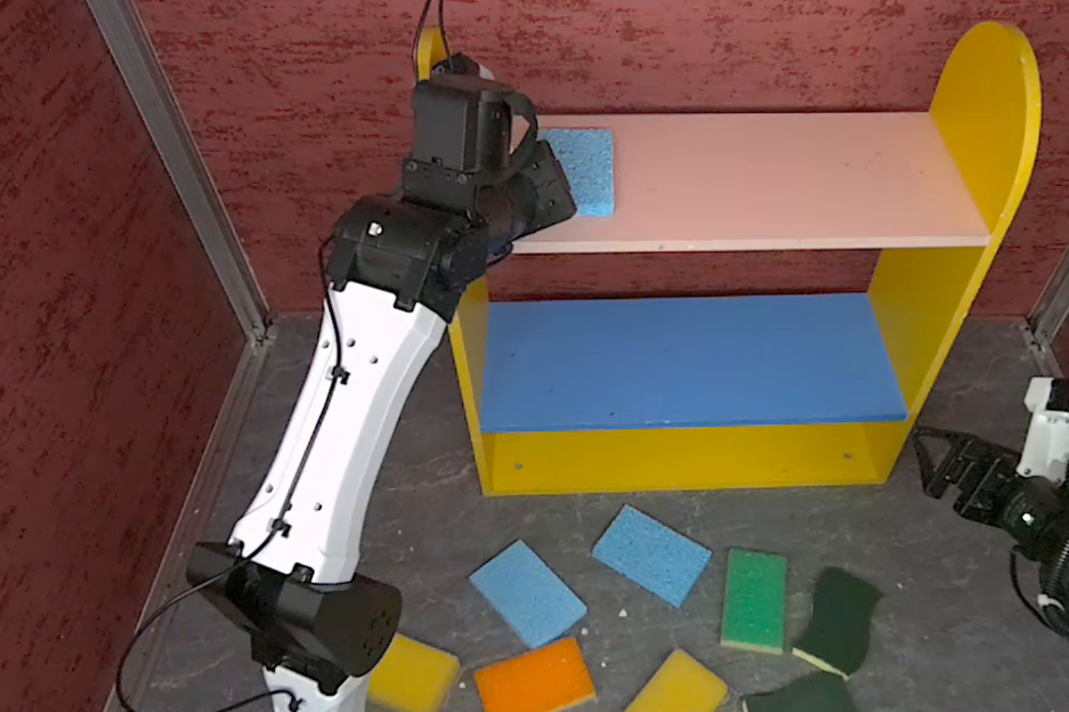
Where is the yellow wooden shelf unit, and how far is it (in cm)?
(710, 291), 123.6 cm
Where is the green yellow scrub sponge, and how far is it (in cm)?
(755, 598), 93.9 cm
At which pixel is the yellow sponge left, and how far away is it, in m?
(414, 679), 0.877 m
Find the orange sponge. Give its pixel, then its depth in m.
(535, 685), 0.877 m
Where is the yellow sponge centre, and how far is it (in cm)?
(675, 710), 86.4 cm
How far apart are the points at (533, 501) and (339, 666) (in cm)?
51.3
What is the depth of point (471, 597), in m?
0.962
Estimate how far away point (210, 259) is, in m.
1.156
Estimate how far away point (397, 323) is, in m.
0.505
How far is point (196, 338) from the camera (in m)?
1.122
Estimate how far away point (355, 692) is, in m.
0.595
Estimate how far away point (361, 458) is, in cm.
50.6
